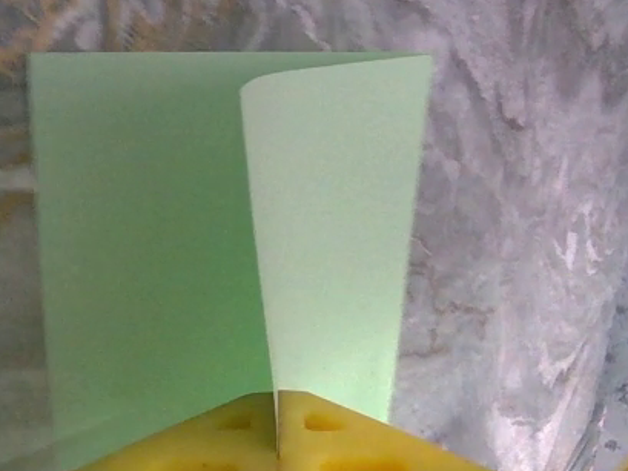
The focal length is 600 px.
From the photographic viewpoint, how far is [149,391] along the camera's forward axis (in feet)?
0.345

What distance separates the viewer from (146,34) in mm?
88

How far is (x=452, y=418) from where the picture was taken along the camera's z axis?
0.821 feet

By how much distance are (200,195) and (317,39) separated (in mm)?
44

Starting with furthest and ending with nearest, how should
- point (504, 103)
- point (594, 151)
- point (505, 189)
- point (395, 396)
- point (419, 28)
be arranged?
point (594, 151) > point (505, 189) > point (504, 103) > point (395, 396) > point (419, 28)

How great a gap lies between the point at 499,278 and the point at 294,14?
0.583 feet

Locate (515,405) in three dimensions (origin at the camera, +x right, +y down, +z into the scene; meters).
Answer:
(0.106, 0.090, 0.332)

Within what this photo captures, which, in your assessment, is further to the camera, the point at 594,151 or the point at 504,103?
the point at 594,151

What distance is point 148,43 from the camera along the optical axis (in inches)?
3.48

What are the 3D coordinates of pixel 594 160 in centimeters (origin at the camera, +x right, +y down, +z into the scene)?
(16.4, -4.4, 36.3)

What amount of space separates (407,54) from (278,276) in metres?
0.069

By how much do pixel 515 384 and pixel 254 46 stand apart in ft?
0.875

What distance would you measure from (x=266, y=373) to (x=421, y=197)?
0.249ft

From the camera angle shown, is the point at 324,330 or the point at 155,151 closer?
the point at 155,151

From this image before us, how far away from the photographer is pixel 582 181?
1.144ft

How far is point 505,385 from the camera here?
0.308 m

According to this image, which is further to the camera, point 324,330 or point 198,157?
point 324,330

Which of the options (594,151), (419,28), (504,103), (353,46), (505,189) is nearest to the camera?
(353,46)

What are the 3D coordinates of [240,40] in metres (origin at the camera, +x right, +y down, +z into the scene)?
(-0.013, -0.035, 0.104)

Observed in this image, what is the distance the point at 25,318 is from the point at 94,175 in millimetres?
22

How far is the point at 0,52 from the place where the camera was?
0.071 m

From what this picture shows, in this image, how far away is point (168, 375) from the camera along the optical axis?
10.8 centimetres

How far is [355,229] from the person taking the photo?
0.148 m
